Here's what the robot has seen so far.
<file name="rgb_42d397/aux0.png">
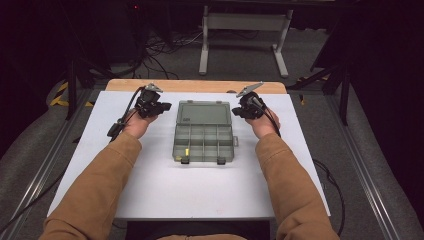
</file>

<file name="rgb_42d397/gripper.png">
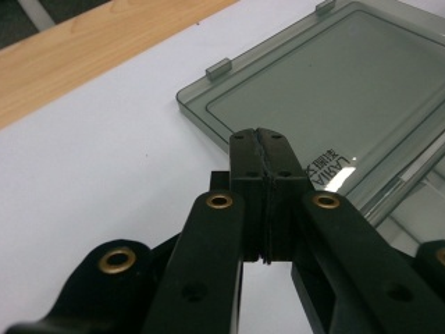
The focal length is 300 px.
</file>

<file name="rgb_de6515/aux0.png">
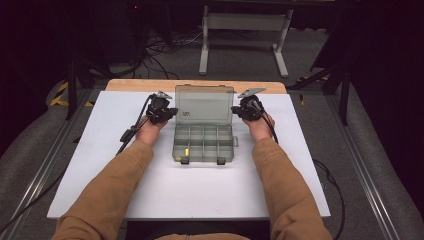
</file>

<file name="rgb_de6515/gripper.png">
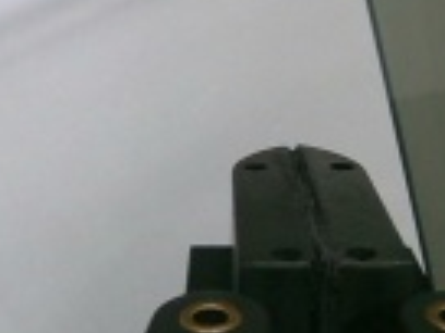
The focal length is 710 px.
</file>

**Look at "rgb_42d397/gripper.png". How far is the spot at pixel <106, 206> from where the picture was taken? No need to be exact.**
18 cm.

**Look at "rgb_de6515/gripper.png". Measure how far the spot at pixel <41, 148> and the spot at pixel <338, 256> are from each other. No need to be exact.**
9 cm.

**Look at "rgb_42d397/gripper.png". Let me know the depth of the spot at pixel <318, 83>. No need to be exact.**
22 cm.

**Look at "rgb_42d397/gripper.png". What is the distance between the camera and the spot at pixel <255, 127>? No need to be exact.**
20 cm.

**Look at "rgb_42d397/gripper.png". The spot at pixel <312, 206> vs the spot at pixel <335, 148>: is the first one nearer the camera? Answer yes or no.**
Yes.

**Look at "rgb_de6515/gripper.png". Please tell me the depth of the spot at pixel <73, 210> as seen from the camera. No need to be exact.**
15 cm.

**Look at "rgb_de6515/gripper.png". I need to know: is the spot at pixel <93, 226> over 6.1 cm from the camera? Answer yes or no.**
Yes.

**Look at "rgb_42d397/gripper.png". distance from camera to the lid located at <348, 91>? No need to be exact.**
22 cm.

